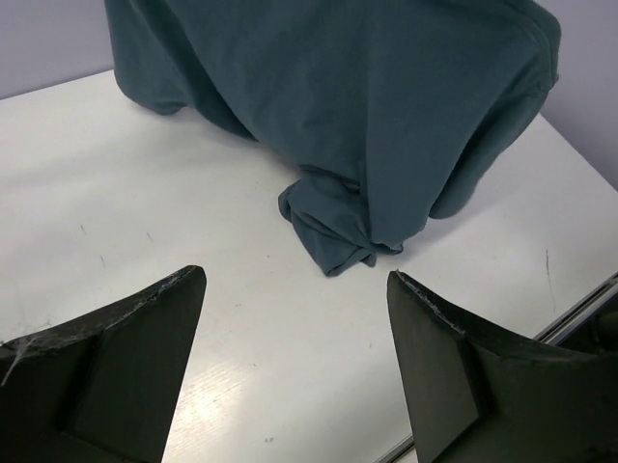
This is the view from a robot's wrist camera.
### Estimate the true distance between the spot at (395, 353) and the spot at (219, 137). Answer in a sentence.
The actual distance between the spot at (395, 353) and the spot at (219, 137) is close to 41.1 cm.

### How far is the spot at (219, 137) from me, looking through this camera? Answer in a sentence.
From where the picture was taken, the spot at (219, 137) is about 59.6 cm away.

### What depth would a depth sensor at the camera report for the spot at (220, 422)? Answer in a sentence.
The spot at (220, 422) appears at a camera distance of 42.8 cm.

